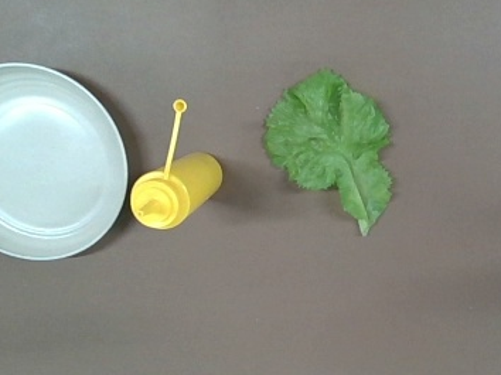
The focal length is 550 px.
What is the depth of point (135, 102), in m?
0.557
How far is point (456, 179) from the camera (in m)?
0.578
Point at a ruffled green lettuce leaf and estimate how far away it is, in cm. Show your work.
Pixel: (333, 145)
Endpoints: (277, 100), (391, 184)
Span in pixels = sqrt((391 - 277)**2 + (184 - 100)**2) = 142 px
Physical span ~ 14.4 cm
Distance from the camera = focal length * physical span / span in pixels = 550 * 14.4 / 142 = 55.8 cm
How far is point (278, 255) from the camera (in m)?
0.597
